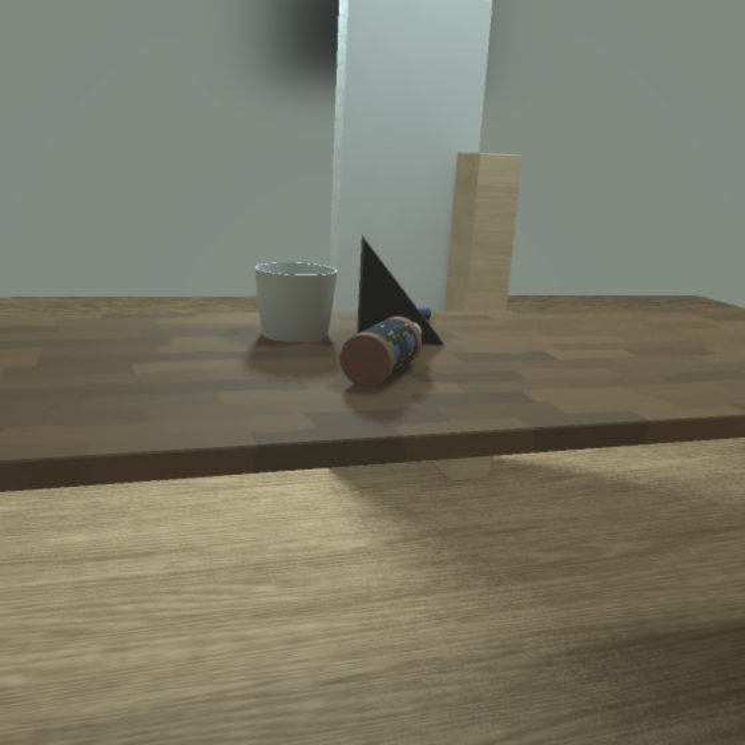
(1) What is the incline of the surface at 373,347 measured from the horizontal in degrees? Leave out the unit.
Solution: 89
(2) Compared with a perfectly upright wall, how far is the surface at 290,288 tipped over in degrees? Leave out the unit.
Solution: 5
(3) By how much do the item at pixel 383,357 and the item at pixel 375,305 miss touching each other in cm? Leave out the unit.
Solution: 5.7
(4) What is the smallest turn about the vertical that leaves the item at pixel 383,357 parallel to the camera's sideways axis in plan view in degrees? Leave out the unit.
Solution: 69
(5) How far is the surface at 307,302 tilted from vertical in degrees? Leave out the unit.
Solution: 6
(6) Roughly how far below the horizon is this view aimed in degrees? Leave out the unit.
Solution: 16
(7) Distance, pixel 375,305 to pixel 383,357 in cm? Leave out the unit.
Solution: 23.8
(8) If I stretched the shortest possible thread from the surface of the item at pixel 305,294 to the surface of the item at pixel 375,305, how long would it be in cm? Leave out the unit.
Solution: 3.7
